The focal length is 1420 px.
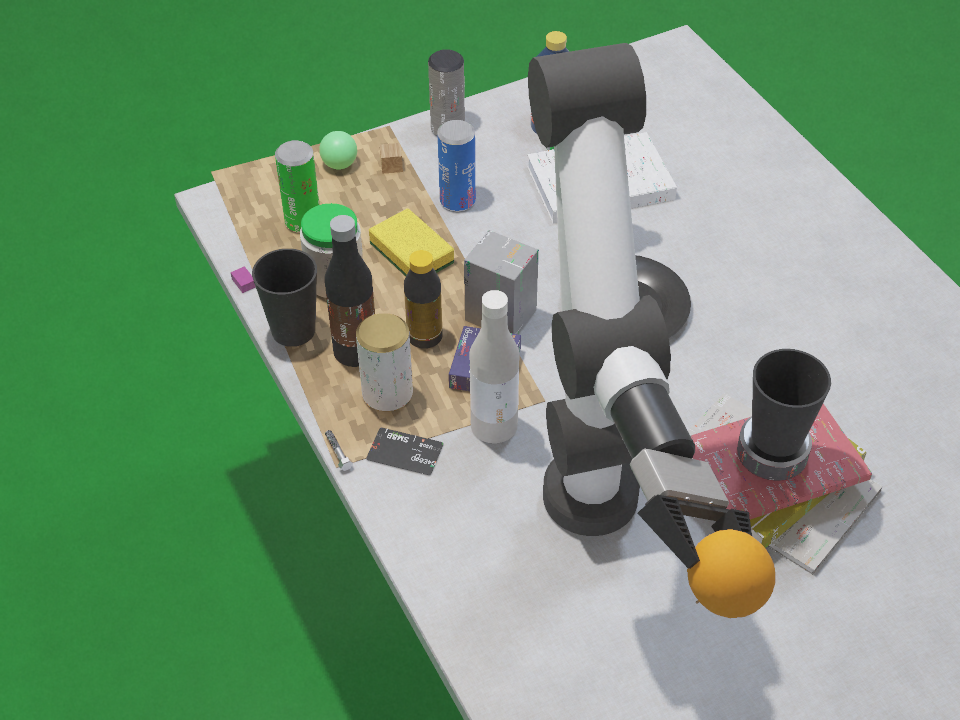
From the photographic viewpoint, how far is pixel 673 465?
4.277ft

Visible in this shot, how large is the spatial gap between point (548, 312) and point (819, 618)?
1.853 feet

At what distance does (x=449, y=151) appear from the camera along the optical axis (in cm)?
199.3

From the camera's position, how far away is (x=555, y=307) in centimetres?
195.3

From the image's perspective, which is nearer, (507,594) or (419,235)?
(507,594)

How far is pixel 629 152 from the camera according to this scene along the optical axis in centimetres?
212.9

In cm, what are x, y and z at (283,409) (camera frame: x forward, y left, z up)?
(277.7, 38.4, -9.7)

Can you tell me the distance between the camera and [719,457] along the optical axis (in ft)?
5.631

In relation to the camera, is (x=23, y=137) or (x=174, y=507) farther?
(x=23, y=137)

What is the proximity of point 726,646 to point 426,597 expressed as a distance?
1.136ft

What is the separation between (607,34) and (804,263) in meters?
1.717

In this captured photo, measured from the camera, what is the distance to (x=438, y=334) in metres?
1.895

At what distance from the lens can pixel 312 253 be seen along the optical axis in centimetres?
190.0

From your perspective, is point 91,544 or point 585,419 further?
point 91,544

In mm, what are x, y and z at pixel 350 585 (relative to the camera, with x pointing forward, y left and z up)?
(2511, 229, -398)

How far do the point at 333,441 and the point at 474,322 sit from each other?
27.4cm

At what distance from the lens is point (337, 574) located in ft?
8.289
